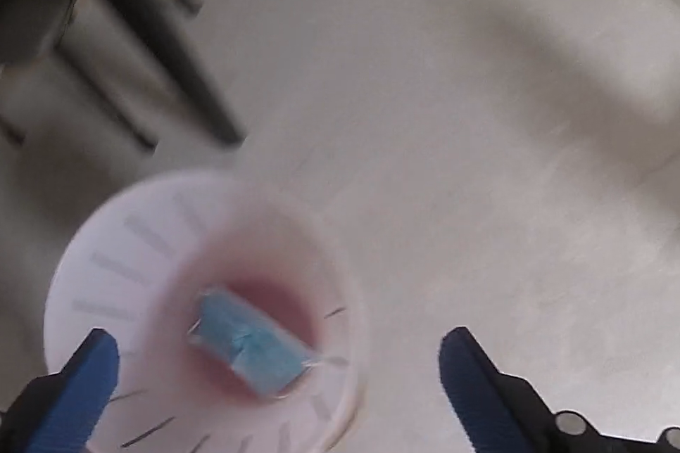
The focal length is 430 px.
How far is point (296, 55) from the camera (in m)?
0.975
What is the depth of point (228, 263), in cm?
48.8
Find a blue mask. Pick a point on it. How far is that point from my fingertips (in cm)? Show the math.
Where the fingertips would meet: pixel (282, 336), depth ≈ 12.9 cm
Blue mask: pixel (250, 340), depth ≈ 45.6 cm
Ahead = object depth − fingertip depth = 45.6 − 12.9 = 32.7 cm
Right of the fingertips ≈ -3.3 cm
Down from the fingertips ≈ 9.8 cm
Distance = √(ahead² + right² + down²) = √(32.7² + (-3.3)² + 9.8²) = 34.3 cm
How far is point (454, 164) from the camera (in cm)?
84.9
